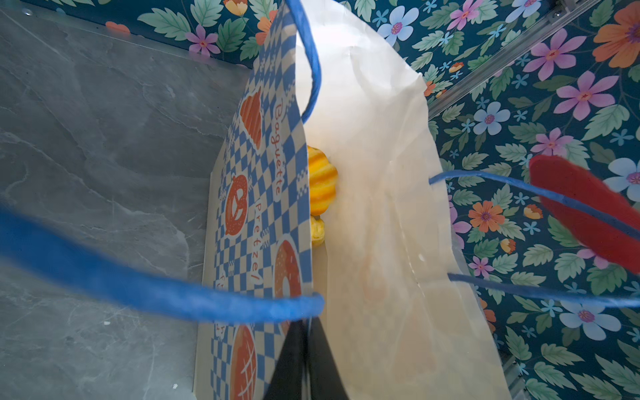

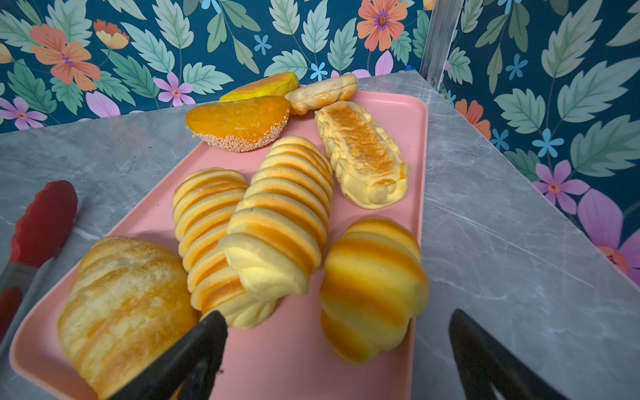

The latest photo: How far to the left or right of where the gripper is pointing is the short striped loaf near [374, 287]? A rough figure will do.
right by 2 cm
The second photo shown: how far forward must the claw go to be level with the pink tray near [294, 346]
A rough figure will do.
around 3 cm
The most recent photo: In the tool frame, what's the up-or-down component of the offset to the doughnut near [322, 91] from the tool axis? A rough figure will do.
up by 7 cm
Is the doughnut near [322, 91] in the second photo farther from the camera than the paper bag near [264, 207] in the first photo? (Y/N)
Y
